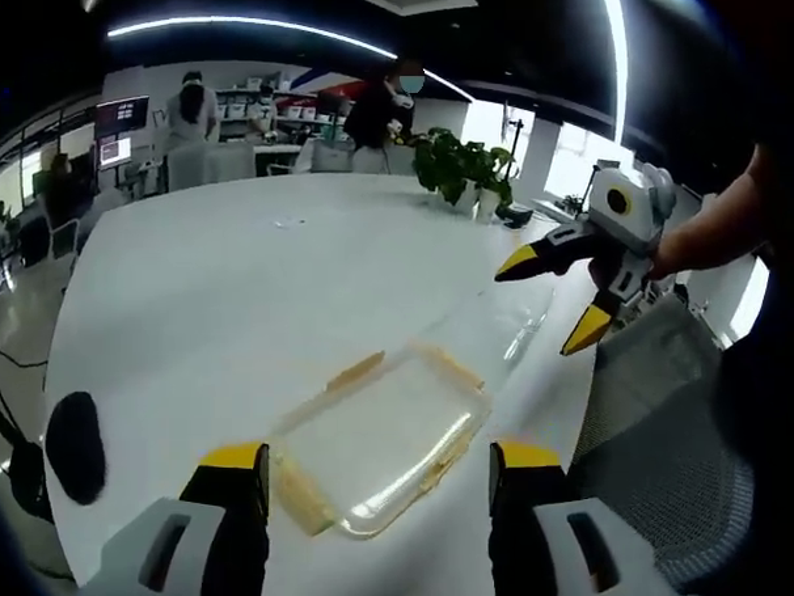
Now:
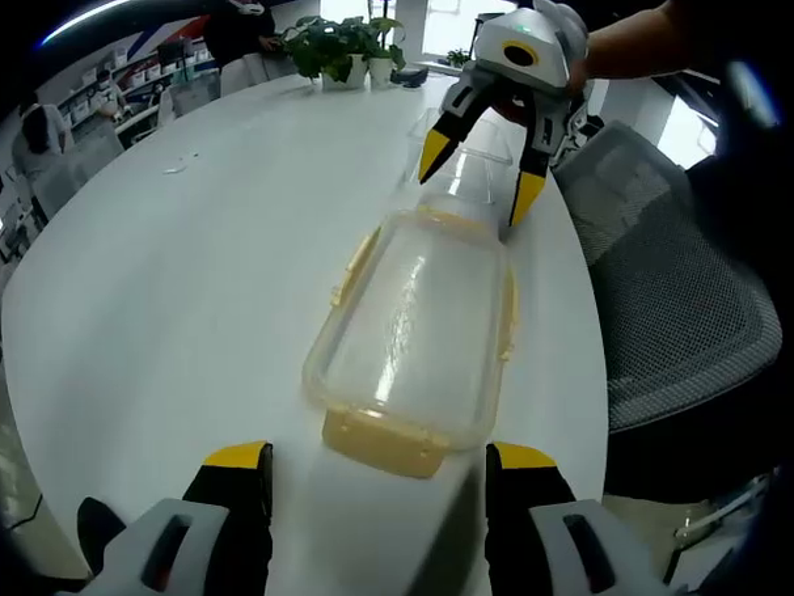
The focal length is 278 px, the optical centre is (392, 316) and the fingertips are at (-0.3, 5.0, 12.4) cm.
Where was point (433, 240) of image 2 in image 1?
[430, 380]
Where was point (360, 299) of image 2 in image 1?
[344, 398]
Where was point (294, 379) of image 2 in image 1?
[266, 426]
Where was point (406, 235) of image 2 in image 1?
[411, 368]
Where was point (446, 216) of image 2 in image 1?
[452, 365]
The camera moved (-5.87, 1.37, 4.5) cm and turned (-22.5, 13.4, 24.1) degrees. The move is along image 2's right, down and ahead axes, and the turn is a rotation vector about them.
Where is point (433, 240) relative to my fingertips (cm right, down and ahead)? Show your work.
In image 1: (430, 380)
Lens distortion: small
Corrected for the turn = (430, 380) rotated by (22.5, -13.4, -24.1) degrees = (365, 265)
Parallax in x = 365 - 433 = -68 px
Pixels from centre = 365 - 392 = -27 px
Depth = (focal length * move right - pixels from centre * move ahead) / parallax = (278 * (-5.87) - (-27) * 4.5) / (-68) = (-1631.86 - (-121.5)) / (-68) = -1510.36 / (-68) = 22.2 cm
Right of the camera: about 3.4 cm
Down from the camera: about -6.3 cm
From the fingertips = (right, down, depth) - fingertips = (3.4, -6.3, 22.2) - (-0.3, 5.0, 12.4) = (3.7, -11.3, 9.8) cm
Is that point where the fingertips would close? no
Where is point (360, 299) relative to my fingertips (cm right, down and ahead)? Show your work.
In image 1: (344, 398)
Lens distortion: small
Corrected for the turn = (344, 398) rotated by (22.5, -13.4, -24.1) degrees = (295, 317)
Parallax in x = 295 - 360 = -65 px
Pixels from centre = 295 - 392 = -97 px
Depth = (focal length * move right - pixels from centre * move ahead) / parallax = (278 * (-5.87) - (-97) * 4.5) / (-65) = (-1631.86 - (-436.5)) / (-65) = -1195.36 / (-65) = 18.4 cm
Right of the camera = (x - centre x) * depth / focal length = (360 - 392) * 18.4 / 278 = -2.1 cm
Down from the camera = (y - centre y) * depth / focal length = (299 - 316) * 18.4 / 278 = -1.1 cm
From the fingertips = (right, down, depth) - fingertips = (-2.1, -1.1, 18.4) - (-0.3, 5.0, 12.4) = (-1.8, -6.1, 6.0) cm
Is that point where the fingertips would close? no
